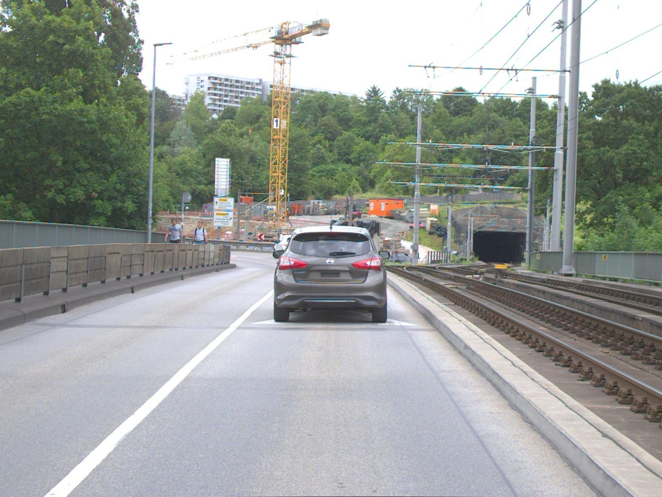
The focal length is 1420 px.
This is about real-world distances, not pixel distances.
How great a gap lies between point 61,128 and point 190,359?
4065 cm

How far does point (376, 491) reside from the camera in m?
8.15

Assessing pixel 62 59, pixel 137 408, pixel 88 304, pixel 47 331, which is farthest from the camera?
pixel 62 59

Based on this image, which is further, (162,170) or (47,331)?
(162,170)

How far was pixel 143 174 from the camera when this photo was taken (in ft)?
182

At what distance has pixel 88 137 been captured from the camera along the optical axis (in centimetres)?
5478

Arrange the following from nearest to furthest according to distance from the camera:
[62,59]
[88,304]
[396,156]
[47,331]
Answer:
[47,331] → [88,304] → [62,59] → [396,156]

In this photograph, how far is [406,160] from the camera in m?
66.1

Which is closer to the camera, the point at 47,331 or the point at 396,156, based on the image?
the point at 47,331

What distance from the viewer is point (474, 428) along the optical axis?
1063 cm

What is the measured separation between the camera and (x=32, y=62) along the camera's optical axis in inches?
2169

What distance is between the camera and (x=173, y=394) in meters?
12.5

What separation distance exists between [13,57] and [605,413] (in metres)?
47.2

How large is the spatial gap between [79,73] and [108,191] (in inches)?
319

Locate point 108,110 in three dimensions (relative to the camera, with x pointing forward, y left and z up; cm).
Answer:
(5411, 848, 521)

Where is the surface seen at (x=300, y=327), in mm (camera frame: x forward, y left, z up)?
(20827, 447, -1150)

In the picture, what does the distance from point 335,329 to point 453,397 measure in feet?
25.7

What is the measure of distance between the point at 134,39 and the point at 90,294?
47572mm

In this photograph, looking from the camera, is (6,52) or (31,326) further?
(6,52)

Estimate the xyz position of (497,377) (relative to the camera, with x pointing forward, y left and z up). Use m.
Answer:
(14.08, -1.66, -1.28)

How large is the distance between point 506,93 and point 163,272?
1309 inches

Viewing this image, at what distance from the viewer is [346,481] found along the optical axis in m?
8.36

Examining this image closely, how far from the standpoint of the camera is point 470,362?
15.7 meters
